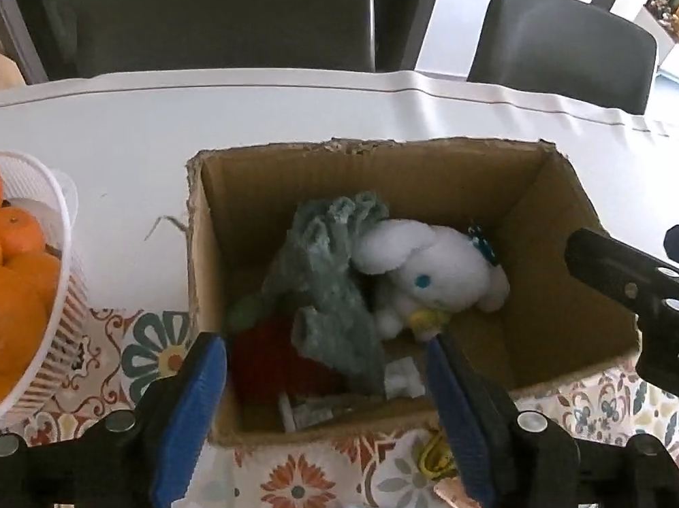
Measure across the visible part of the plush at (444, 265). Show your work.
Physical size ≈ 9.1 cm
Edges: (374, 291), (491, 249)
Size in the image = √((491 − 374)² + (291 − 249)²) = 124 px
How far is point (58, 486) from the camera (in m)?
0.061
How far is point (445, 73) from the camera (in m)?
1.489
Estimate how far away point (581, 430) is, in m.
0.298
